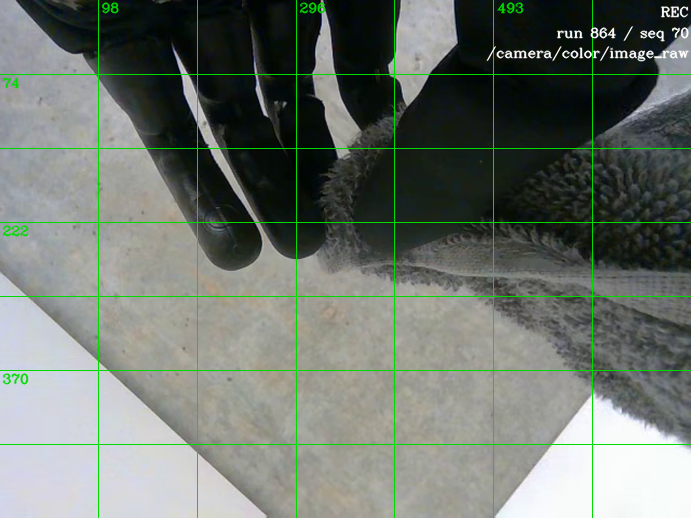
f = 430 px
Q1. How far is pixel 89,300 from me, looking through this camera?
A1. 73.0 centimeters

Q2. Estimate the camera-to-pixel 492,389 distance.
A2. 68.4 centimeters

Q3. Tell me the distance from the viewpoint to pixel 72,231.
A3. 74.0 centimeters

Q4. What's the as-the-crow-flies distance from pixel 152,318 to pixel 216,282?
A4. 12.6 centimeters

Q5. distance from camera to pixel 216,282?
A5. 72.0 centimeters

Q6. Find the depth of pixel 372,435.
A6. 68.8 centimeters

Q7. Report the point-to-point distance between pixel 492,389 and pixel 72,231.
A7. 76.7 centimeters

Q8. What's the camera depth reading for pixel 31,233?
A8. 74.4 centimeters

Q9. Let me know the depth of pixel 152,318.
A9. 72.2 centimeters

